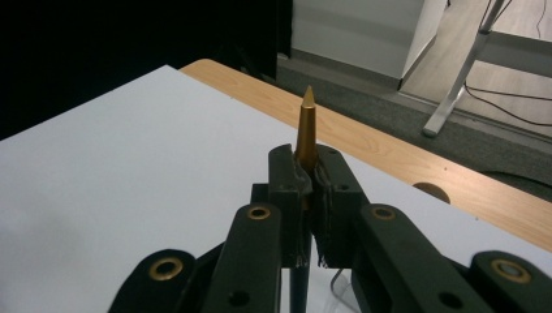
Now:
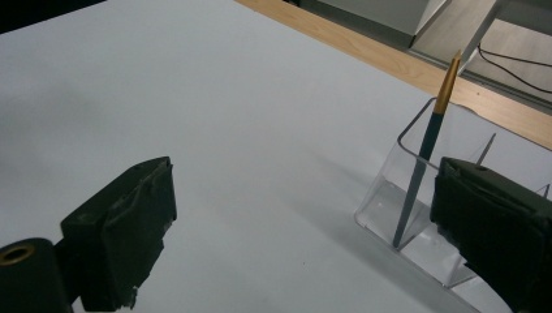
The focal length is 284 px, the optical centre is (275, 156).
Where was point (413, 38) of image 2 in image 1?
[400, 81]
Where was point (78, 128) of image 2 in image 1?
[58, 242]
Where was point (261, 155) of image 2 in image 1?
hidden
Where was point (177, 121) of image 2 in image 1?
[152, 228]
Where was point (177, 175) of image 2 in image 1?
hidden
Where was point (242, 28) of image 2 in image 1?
[219, 117]
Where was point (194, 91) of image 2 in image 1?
[170, 192]
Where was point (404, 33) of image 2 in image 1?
[391, 77]
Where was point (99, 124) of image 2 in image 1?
[78, 236]
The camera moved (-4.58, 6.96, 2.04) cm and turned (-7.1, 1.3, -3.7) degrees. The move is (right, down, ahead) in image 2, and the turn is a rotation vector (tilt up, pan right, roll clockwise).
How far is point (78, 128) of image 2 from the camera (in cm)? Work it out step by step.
Match in image 1: (58, 242)
Lens distortion: small
Corrected for the turn = (58, 242) rotated by (7.1, -1.3, 3.7) degrees = (50, 192)
Parallax in y = 192 - 128 = 64 px
Pixels from centre = 192 - 156 = 36 px
Depth = (focal length × move down - pixels from centre × move ahead) / parallax = (284 × 6.96 - 36 × 2.04) / 64 = (1976.64 - 73.44) / 64 = 1903.2 / 64 = 29.7 cm
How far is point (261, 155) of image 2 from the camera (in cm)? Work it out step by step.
Match in image 1: hidden, so can't triangulate
Depth by eye ≈ 28.2 cm
